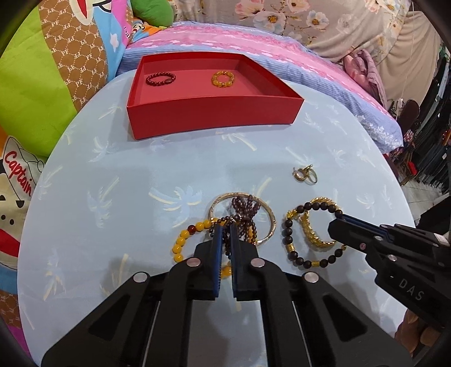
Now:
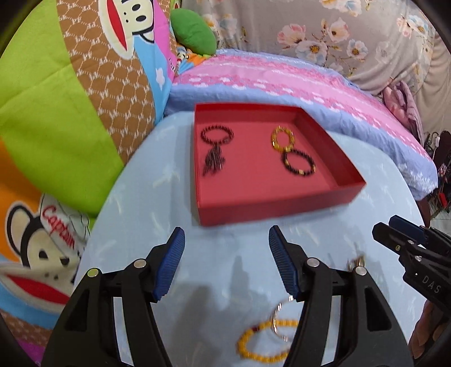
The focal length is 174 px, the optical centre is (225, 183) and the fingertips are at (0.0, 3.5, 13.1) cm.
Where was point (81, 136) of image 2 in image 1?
[43, 84]
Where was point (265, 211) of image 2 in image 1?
[196, 120]
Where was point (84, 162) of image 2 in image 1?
[43, 106]
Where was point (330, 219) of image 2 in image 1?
[268, 132]
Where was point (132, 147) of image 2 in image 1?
[85, 97]
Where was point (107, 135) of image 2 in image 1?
[64, 84]
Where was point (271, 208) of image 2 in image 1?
[200, 114]
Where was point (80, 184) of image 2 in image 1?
[38, 125]
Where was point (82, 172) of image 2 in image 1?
[40, 115]
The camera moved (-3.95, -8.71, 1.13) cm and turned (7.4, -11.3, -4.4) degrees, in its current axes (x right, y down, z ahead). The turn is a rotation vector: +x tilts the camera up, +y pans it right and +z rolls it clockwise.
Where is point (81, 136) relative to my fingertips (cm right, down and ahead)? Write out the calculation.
Same point in image 1: (43, 84)
Lens distortion: too large to triangulate
Depth by eye ≈ 17.0 cm
Right of the camera ≈ -19.7 cm
Down from the camera ≈ -6.4 cm
From the fingertips = (right, down, depth) - fingertips = (-19.7, -6.4, 17.0) - (0.0, 3.5, 13.1) = (-19.7, -9.9, 3.9) cm
Would closing now pinch that exact spot? no
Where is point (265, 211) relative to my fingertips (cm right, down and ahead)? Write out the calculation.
Same point in image 1: (196, 120)
Lens distortion: too large to triangulate
Depth by eye ≈ 19.1 cm
Right of the camera ≈ 4.6 cm
Down from the camera ≈ 3.2 cm
From the fingertips = (right, down, depth) - fingertips = (4.6, 3.2, 19.1) - (0.0, 3.5, 13.1) = (4.6, -0.3, 6.0) cm
Would closing now pinch that exact spot? no
